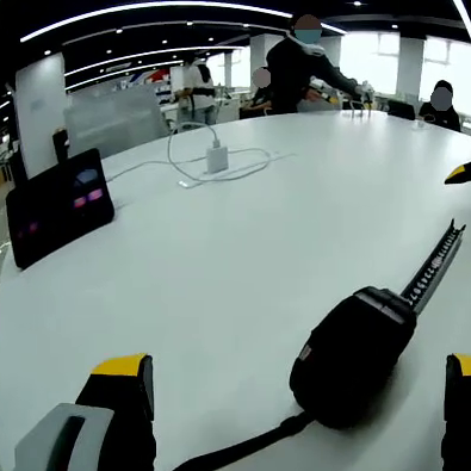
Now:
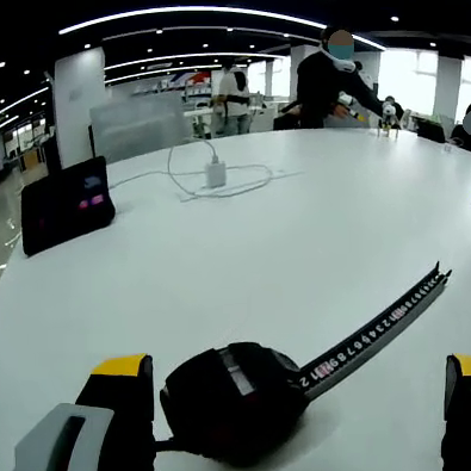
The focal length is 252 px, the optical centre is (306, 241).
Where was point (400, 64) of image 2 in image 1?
[361, 47]
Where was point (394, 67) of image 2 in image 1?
[355, 50]
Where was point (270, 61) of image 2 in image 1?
[228, 53]
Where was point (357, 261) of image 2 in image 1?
[383, 226]
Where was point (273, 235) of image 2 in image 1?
[298, 210]
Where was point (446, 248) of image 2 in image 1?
[447, 211]
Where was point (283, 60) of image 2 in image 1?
[242, 50]
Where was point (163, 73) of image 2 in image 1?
[122, 74]
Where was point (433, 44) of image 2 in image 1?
[395, 26]
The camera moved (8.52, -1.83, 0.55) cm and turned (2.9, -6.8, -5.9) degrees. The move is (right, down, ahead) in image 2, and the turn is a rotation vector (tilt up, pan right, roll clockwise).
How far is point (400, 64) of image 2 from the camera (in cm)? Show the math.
Match in image 1: (361, 47)
Lens distortion: too large to triangulate
Depth ≈ 469.9 cm
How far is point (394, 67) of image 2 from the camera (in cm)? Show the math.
Match in image 1: (355, 50)
Lens distortion: too large to triangulate
Depth ≈ 484.4 cm
